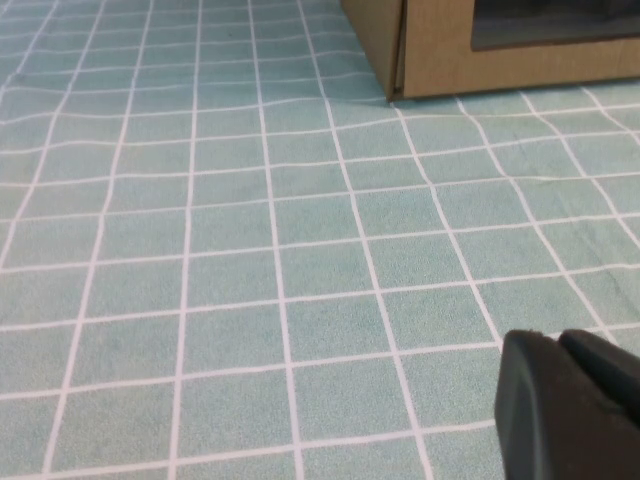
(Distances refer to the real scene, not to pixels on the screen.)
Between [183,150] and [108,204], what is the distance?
0.07 m

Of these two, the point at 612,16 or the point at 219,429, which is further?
the point at 612,16

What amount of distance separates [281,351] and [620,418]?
193 millimetres

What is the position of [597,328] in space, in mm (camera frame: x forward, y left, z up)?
(274, -127, -36)

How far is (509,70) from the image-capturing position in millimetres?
422

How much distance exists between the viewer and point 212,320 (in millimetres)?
279

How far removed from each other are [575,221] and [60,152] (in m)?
0.31

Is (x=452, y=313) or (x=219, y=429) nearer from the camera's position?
(x=219, y=429)

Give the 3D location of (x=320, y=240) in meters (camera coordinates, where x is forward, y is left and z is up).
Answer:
(0.320, -0.004, 0.004)

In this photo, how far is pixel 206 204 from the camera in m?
0.34

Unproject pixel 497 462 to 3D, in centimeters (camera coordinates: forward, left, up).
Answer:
(22.6, -6.8, -8.0)

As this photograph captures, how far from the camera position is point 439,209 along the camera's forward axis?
1.107 feet

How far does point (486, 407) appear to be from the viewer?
0.798ft

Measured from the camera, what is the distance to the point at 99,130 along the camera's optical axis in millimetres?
403

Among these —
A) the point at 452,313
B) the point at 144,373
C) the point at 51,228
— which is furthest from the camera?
the point at 51,228

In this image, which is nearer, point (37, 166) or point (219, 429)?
point (219, 429)

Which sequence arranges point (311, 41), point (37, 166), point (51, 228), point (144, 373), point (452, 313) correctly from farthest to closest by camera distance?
1. point (311, 41)
2. point (37, 166)
3. point (51, 228)
4. point (452, 313)
5. point (144, 373)

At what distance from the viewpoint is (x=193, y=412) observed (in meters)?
0.24

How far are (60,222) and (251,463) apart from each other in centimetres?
18.2

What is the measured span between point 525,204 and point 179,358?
8.10 inches

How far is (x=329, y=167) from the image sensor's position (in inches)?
14.54

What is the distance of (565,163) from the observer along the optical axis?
0.37 m

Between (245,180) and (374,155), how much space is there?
82mm
